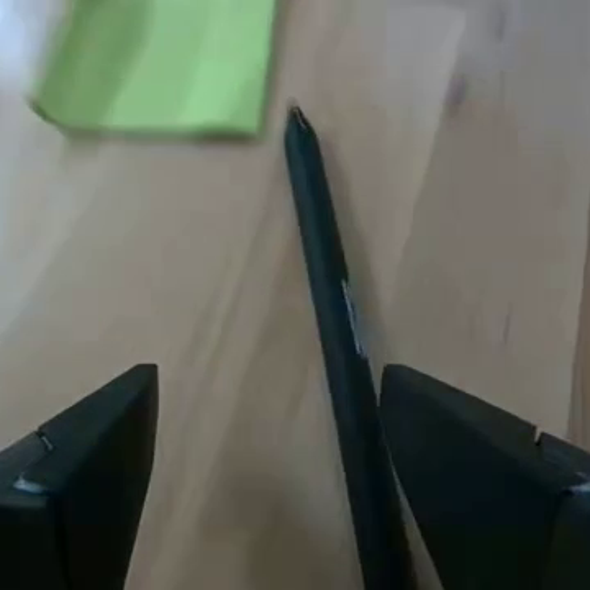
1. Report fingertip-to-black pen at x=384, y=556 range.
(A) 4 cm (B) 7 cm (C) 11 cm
(A) 4 cm
